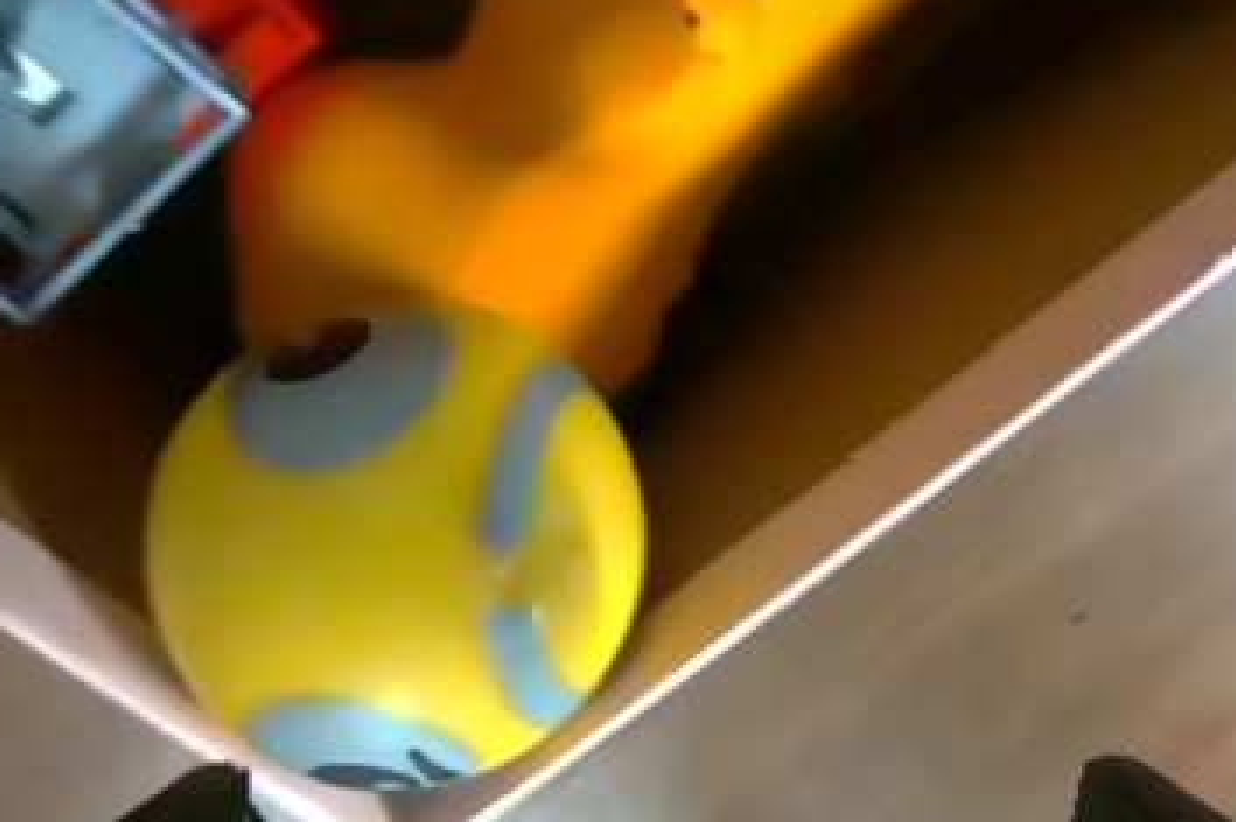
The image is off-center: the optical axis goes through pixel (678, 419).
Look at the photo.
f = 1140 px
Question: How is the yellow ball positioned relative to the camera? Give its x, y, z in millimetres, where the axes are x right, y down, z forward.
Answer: -29, 13, 118

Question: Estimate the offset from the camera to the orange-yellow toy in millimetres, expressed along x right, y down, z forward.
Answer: 0, -42, 136

